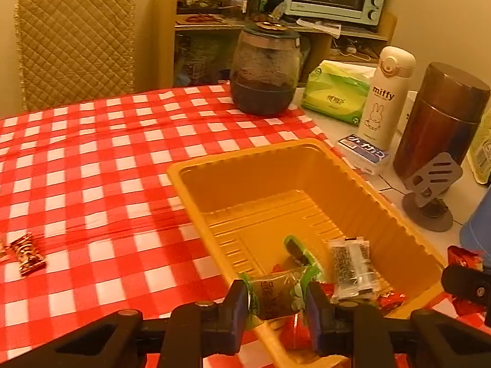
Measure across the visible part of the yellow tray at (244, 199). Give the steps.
True span ~ 26.9 cm
Edges: (177, 191), (426, 243)
Span in the image = sqrt((426 - 177)**2 + (243 - 191)**2) = 254 px
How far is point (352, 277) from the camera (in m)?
0.347
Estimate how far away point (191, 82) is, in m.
1.210
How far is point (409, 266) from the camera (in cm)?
36.2
